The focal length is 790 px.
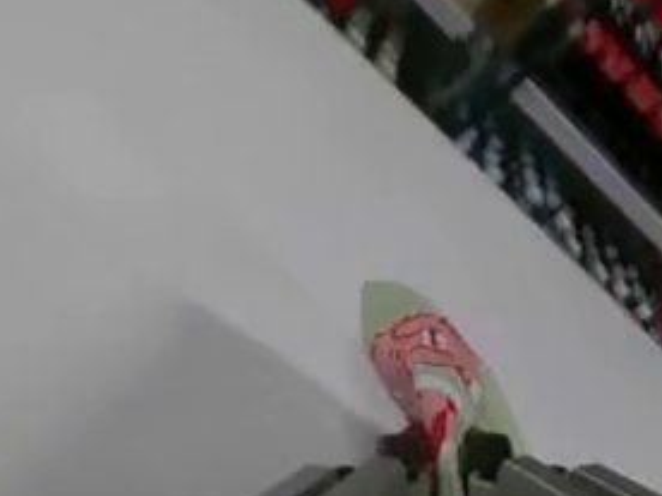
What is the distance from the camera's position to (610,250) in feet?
5.136

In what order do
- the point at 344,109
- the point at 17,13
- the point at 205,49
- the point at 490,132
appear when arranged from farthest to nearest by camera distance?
the point at 490,132 > the point at 344,109 > the point at 205,49 > the point at 17,13

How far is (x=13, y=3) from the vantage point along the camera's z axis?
29.6 cm

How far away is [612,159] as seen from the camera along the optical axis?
133.7 cm

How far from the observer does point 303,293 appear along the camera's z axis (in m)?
0.320

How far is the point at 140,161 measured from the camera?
29.4 cm

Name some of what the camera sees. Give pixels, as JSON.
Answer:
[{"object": "shirt", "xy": [430, 377]}]

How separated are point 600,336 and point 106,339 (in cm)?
41.0

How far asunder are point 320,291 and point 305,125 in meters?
0.116

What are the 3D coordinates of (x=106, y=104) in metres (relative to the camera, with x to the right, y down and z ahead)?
(-0.082, -0.053, 0.300)

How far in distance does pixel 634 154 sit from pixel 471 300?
1041 mm

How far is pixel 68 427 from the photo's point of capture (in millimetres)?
208

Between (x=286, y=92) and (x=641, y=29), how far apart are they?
39.57 inches

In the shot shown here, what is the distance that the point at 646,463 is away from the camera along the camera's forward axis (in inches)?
18.73

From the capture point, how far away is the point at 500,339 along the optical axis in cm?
43.0

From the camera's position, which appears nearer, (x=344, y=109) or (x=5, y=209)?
(x=5, y=209)

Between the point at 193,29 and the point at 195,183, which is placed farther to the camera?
the point at 193,29

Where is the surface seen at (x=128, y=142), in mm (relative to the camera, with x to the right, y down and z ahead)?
(-73, -38, 295)
